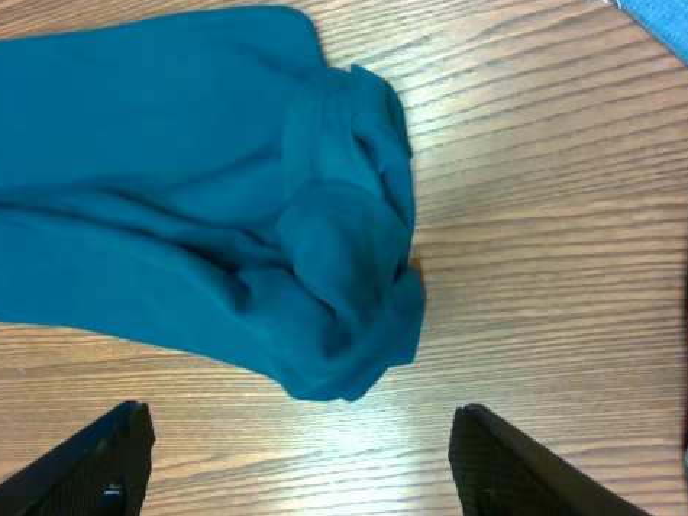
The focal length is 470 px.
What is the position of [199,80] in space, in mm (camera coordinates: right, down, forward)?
(-101, -124, 318)

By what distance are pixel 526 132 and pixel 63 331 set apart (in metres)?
0.39

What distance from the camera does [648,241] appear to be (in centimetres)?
30.8

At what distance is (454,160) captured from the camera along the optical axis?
313 millimetres

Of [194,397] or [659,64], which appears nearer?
[659,64]

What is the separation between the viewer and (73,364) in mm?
385

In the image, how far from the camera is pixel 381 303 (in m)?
0.29

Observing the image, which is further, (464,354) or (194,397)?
(194,397)

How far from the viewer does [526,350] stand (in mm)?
332

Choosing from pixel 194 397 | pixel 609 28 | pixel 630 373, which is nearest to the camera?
pixel 609 28

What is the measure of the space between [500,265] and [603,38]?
5.78 inches

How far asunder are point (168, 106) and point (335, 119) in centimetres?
12.6

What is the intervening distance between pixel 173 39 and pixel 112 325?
218mm

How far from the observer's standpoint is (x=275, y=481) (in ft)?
1.25

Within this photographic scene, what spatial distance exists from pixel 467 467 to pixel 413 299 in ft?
0.72

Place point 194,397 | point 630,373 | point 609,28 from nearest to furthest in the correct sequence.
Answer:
point 609,28 < point 630,373 < point 194,397

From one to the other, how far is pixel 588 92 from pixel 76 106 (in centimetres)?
35.0

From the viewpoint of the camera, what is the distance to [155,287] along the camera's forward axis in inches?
13.15

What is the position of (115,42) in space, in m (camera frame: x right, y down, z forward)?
(-0.163, -0.154, 0.319)

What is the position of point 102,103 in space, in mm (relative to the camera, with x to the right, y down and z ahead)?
(-179, -114, 331)

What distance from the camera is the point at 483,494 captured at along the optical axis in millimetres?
85

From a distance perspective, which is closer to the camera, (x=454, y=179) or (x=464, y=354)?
(x=454, y=179)

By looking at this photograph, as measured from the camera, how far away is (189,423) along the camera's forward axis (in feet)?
1.25
